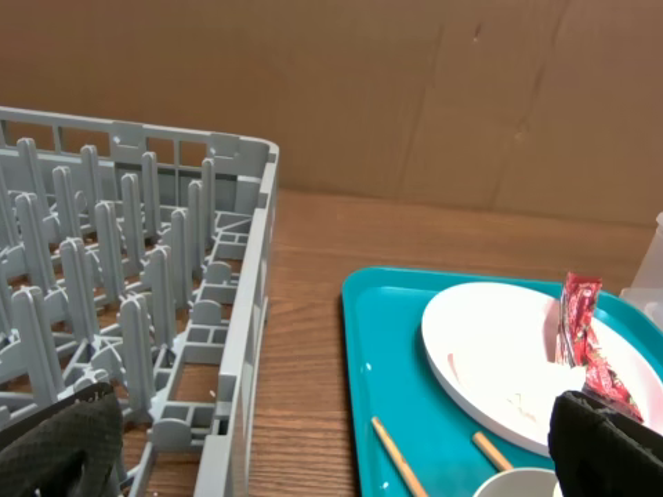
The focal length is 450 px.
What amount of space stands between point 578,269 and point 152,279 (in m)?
0.480

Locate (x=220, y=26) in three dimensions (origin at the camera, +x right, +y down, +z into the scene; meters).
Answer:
(-0.126, -0.252, 0.510)

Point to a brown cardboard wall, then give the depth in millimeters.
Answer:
[449, 83], 557 millimeters

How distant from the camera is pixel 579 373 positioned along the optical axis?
1.174ft

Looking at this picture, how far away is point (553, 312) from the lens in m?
0.414

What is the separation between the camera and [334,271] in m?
0.455

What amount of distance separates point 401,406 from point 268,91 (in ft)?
1.330

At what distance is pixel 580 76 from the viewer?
1.848 ft

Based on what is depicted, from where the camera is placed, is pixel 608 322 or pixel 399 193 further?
pixel 399 193

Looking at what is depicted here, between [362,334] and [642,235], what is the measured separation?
21.00 inches

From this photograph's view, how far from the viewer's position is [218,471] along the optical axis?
150 mm

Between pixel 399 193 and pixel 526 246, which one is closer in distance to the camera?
pixel 526 246

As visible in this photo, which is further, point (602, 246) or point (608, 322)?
point (602, 246)

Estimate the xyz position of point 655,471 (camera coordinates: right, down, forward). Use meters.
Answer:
(0.048, 0.033, 0.065)

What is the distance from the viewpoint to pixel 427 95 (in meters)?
0.563

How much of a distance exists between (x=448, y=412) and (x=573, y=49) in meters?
0.482

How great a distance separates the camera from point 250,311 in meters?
0.224

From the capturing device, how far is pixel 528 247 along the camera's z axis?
22.32 inches
